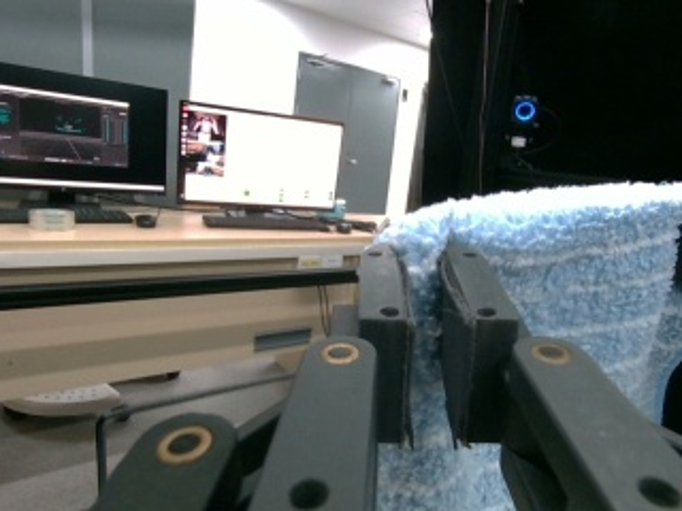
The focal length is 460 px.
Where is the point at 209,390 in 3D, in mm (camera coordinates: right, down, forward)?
(-504, 525, 1826)

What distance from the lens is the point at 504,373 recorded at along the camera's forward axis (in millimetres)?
76

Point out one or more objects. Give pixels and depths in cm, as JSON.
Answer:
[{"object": "wooden desk", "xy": [79, 265], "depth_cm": 118.0}, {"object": "towel", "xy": [578, 288], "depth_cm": 14.3}]

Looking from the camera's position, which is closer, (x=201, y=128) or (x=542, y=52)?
(x=542, y=52)

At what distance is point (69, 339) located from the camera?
1270mm

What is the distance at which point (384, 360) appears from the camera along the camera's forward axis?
3.17 inches

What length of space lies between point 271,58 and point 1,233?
3.750 metres

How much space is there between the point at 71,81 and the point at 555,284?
1.668 metres

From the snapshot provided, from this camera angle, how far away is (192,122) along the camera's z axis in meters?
1.598

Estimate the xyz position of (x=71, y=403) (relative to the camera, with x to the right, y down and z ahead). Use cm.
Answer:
(-89.7, 49.5, 159.7)

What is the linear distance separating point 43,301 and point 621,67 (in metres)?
1.455

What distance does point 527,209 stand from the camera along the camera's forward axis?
0.133 metres

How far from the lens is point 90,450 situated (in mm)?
1518

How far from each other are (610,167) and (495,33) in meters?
0.517

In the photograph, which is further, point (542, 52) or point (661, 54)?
point (542, 52)

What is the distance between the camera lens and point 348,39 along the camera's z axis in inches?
189.20

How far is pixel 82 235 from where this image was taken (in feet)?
4.130
